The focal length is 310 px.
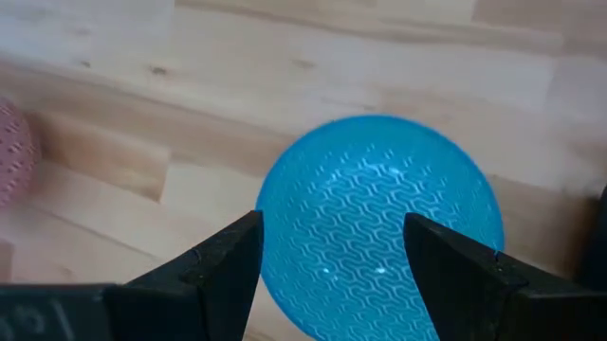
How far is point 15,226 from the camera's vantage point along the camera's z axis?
29.5 cm

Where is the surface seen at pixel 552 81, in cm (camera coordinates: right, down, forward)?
(14.1, -5.1, 17.4)

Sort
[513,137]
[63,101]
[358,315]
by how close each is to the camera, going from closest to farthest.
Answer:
[358,315] → [513,137] → [63,101]

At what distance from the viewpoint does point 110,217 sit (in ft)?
0.867

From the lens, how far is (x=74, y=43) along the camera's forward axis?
0.270 m

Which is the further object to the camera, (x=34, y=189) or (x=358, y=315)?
(x=34, y=189)

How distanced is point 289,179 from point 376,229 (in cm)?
4.8

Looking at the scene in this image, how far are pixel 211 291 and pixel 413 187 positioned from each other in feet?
0.345

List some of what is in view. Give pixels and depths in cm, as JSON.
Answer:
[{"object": "blue bowl", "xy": [380, 218], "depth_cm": 14.5}]

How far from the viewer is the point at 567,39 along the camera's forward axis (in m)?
0.171

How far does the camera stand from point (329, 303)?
150 mm

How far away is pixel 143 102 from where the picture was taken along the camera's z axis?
0.827 feet

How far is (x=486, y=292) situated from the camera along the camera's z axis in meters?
0.065

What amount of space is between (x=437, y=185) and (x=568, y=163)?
0.096m

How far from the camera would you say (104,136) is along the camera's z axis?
0.264 metres

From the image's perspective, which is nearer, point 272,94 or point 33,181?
point 272,94

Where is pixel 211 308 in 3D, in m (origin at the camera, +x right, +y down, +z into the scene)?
(-0.019, 0.029, 0.064)
